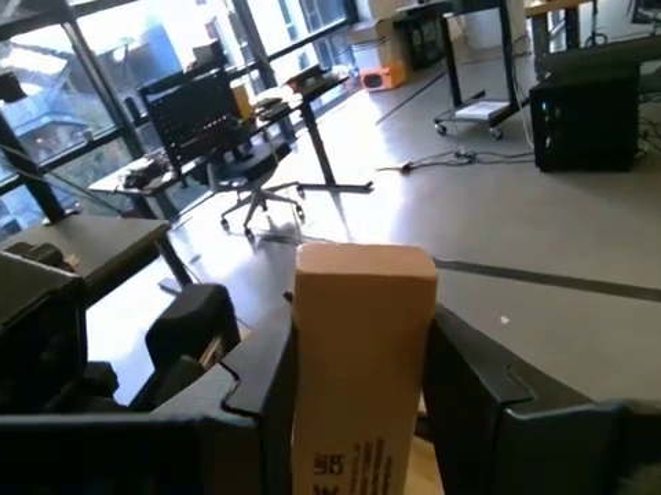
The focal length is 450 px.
viewer distance to point (x=652, y=118): 2.84 meters.
farther target (point (x=522, y=198), point (x=521, y=150)): Point (x=521, y=150).
dist point (x=35, y=134) to point (x=521, y=150): 3.57 meters.
point (x=132, y=112) vs point (x=625, y=79) nearer camera: Point (x=625, y=79).
depth of point (x=35, y=134): 3.33 meters.
est. distance point (x=625, y=79) to point (x=652, y=118): 0.81 meters.
distance from point (x=267, y=249) to point (x=522, y=198): 1.58 meters.
point (x=267, y=249) z-depth: 2.98 meters.
